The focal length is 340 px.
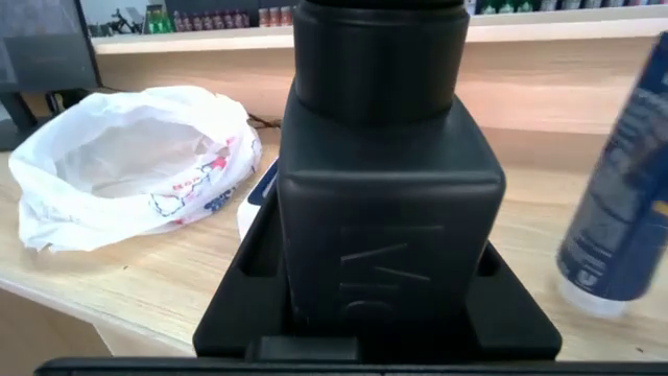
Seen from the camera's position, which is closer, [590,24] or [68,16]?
[590,24]

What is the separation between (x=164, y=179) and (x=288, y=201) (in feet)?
1.817

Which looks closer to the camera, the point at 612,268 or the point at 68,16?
the point at 612,268

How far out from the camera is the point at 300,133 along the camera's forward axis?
0.205 ft

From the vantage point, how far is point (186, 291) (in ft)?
1.103

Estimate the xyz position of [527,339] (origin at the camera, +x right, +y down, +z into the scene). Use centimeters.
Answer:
(3.8, 3.0, 6.6)

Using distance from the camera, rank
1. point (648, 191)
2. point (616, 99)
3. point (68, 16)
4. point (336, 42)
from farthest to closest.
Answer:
point (68, 16) > point (616, 99) > point (648, 191) > point (336, 42)

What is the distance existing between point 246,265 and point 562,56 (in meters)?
0.589

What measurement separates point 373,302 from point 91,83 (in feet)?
2.796

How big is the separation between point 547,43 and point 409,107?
564mm

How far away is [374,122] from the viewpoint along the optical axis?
0.063 m

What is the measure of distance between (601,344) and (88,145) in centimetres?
66.5

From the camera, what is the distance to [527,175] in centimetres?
45.0

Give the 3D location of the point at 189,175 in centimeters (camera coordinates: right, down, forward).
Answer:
(-22.6, -2.0, 54.2)

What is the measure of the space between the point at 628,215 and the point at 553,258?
13.4cm

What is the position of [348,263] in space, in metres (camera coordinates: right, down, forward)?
(0.003, 0.014, 0.063)

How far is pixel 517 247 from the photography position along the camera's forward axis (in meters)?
0.347

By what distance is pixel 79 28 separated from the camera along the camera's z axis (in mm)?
674

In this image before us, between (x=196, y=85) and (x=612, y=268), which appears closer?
(x=612, y=268)

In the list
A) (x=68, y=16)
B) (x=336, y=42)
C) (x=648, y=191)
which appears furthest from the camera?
(x=68, y=16)

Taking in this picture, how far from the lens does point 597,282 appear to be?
241 millimetres

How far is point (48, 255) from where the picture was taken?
39.9 cm

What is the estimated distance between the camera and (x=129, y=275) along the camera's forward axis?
361 millimetres
